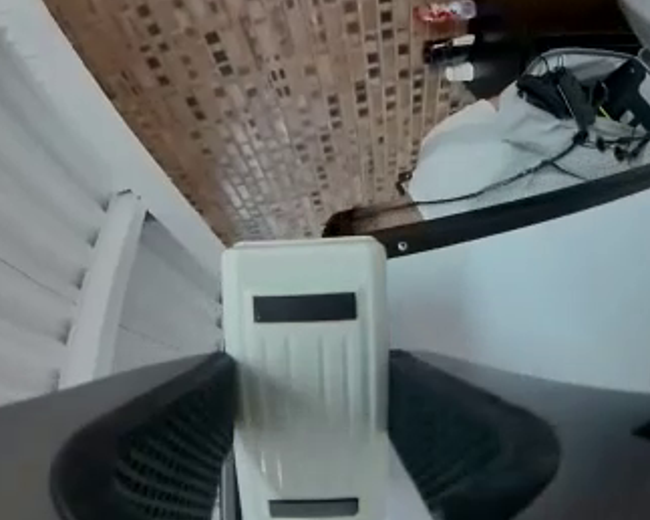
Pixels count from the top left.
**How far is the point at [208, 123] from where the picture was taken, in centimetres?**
118 centimetres

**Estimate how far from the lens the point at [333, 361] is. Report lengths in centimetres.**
11 centimetres

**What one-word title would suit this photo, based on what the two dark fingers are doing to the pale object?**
Gripping

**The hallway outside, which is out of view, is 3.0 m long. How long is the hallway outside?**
3.0 m

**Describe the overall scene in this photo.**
A pale, box-shaped object with two dark rectangular strips sits between two dark gripper fingers. Behind it are a brown floor with a mosaic-like pattern, a white slatted surface on the left and a smooth white surface with a black edge on the right. A tangle of dark cables lies on something pale in the upper right.

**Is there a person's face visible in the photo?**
No, there is no face in view.

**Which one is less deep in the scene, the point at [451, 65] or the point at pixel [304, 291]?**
the point at pixel [304, 291]

